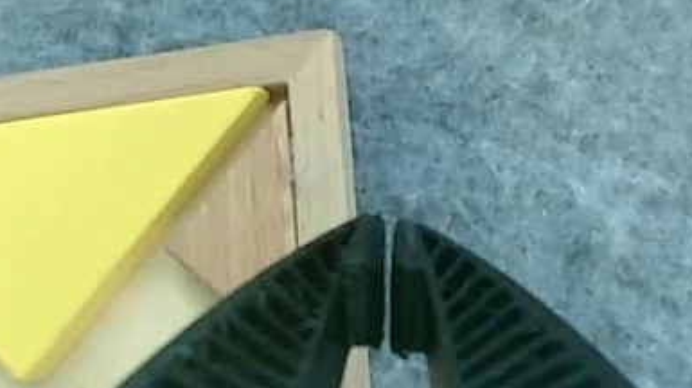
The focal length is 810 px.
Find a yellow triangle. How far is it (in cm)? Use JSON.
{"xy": [24, 220], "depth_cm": 15.2}
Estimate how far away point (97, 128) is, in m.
0.154
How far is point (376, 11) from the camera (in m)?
0.161
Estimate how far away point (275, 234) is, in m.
0.145
